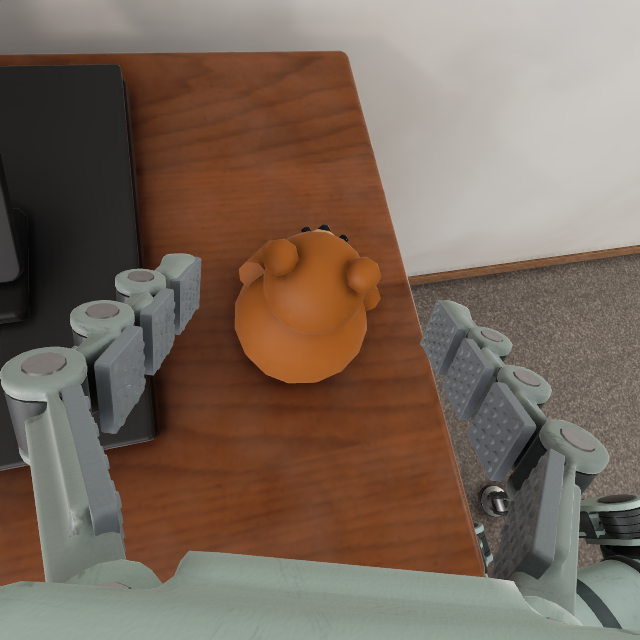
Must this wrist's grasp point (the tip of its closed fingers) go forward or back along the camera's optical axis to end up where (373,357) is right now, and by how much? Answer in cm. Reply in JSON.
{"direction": "forward", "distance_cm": 12.3}

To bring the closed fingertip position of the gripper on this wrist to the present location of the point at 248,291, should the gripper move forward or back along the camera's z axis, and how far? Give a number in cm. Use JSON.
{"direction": "forward", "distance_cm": 5.8}

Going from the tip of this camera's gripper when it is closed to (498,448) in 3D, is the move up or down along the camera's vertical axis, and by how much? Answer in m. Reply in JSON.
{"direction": "down", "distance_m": 0.038}

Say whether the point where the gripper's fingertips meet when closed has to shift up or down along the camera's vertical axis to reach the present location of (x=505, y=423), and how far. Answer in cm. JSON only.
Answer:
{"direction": "down", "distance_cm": 3.1}

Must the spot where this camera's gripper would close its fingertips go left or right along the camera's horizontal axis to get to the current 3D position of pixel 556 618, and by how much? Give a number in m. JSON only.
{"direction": "right", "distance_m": 0.035}

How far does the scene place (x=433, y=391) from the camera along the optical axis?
0.897 feet

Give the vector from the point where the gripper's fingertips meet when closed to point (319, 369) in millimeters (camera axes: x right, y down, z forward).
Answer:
(0, 30, 62)

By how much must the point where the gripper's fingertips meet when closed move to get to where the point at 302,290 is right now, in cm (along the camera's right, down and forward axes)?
(-0.7, -1.0, 0.8)

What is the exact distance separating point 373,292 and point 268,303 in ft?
0.215

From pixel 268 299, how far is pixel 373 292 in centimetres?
6.6

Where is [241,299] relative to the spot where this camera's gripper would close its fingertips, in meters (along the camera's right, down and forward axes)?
(-0.045, -0.009, 0.068)

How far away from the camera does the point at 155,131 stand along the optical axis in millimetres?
294

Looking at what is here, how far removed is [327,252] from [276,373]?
3.50 inches

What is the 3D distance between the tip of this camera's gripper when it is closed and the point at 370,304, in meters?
0.074

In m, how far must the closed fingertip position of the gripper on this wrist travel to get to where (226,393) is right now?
0.129

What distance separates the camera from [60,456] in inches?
2.49

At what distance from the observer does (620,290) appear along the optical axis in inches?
59.34

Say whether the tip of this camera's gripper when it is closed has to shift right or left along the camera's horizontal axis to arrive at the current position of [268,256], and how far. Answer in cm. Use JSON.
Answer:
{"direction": "left", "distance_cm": 2.0}

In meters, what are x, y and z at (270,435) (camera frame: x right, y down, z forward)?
(-0.032, 0.076, 0.248)

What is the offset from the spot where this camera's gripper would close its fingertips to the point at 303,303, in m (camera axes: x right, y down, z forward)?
(-0.006, -0.004, 0.010)
